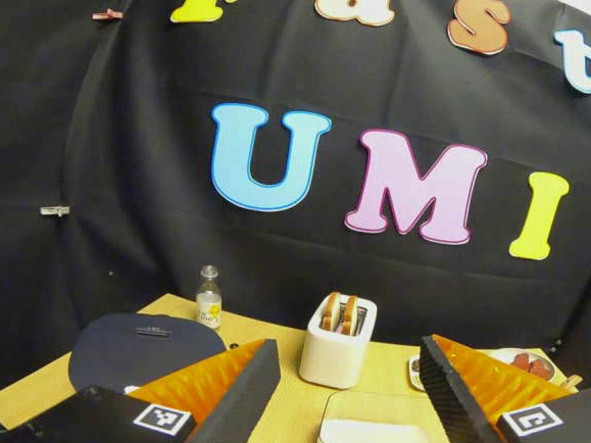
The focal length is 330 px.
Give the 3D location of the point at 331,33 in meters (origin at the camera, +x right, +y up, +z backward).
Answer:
(0.079, 0.581, -0.750)

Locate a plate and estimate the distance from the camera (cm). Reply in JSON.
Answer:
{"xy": [524, 361], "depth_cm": 61.8}

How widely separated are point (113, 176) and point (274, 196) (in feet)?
1.744

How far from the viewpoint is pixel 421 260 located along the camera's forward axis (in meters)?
0.786

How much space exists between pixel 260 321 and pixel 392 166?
585mm

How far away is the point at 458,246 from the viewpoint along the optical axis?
2.489 feet

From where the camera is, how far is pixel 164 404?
0.274ft

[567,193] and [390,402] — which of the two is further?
[567,193]

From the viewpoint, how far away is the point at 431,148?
2.470ft

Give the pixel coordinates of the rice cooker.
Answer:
[141, 349]

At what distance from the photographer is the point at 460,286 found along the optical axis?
2.518ft

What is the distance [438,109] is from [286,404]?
84.6cm

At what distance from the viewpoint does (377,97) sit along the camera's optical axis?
2.506 ft

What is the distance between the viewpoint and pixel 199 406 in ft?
0.280

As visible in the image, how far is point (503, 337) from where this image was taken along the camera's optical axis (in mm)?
759

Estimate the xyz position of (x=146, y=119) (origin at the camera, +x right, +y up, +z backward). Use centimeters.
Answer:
(-45.1, 32.2, -84.9)

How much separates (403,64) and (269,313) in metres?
0.858

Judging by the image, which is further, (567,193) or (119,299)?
(119,299)

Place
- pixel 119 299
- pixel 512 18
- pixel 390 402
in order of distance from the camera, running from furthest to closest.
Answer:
1. pixel 119 299
2. pixel 512 18
3. pixel 390 402
